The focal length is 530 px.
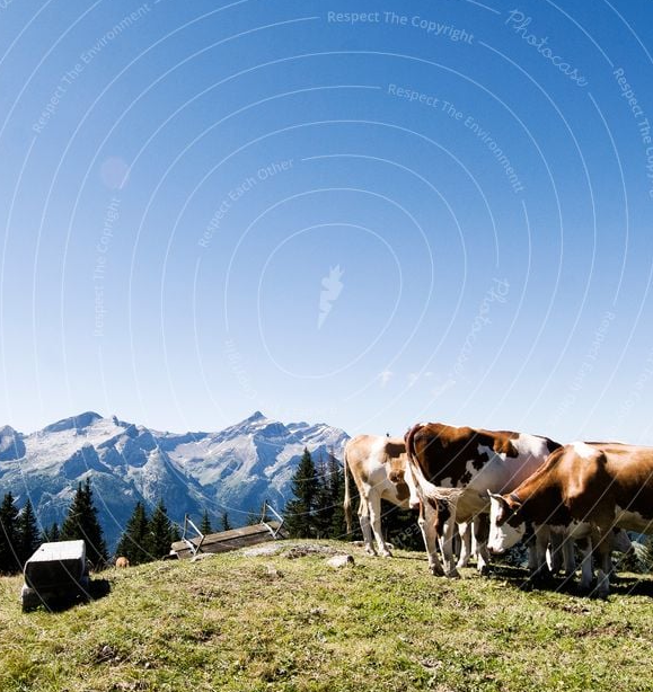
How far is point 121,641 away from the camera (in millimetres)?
9693

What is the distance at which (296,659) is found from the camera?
914 centimetres

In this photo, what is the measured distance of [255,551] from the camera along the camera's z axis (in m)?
20.1

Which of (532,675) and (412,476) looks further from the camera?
(412,476)

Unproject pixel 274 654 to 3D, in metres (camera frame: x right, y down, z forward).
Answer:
(-0.90, 5.40, 9.37)

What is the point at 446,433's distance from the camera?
16.8 metres

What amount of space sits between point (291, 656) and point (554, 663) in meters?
4.54

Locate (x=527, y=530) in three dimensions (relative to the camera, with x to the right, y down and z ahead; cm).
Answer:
(551, 511, 1461)

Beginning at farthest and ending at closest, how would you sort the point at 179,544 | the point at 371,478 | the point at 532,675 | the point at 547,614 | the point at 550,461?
the point at 179,544
the point at 371,478
the point at 550,461
the point at 547,614
the point at 532,675

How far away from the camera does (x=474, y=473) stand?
16625 mm

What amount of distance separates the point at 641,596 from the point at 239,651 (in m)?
10.5

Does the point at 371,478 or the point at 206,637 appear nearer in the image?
the point at 206,637

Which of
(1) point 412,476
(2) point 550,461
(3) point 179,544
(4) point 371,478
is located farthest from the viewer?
(3) point 179,544

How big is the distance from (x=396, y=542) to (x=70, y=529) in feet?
117

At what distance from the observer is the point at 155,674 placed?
854 cm

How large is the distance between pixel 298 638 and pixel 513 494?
756 cm

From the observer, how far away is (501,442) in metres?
17.3

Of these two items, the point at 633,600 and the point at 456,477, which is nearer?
the point at 633,600

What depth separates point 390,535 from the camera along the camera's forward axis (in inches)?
1852

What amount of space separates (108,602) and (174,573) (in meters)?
3.07

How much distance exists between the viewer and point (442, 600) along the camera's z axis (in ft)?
42.0

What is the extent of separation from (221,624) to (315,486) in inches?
2095

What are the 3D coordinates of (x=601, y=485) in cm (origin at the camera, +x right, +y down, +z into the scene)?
(722, 371, 1393)
